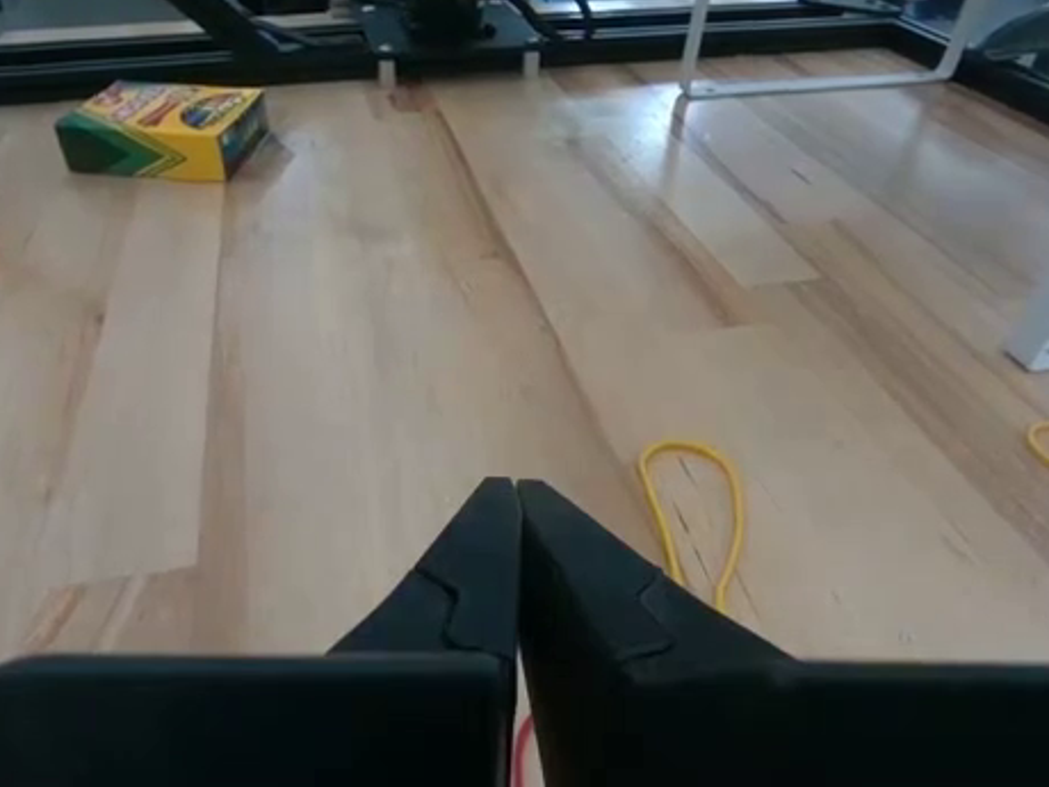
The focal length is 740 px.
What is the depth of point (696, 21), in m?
0.489
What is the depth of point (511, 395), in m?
0.277
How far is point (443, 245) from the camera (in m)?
0.361
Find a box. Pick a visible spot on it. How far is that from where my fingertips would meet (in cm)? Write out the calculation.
Where the fingertips would meet: at (526, 506), depth ~ 10.9 cm
Box: at (174, 133), depth ~ 39.9 cm
Ahead = object depth - fingertip depth = 39.9 - 10.9 = 29.0 cm
Right of the fingertips ~ -16.2 cm
Down from the fingertips ~ -15.2 cm
Total distance = sqrt(ahead**2 + right**2 + down**2) = sqrt(29.0**2 + (-16.2)**2 + (-15.2)**2) = 36.5 cm
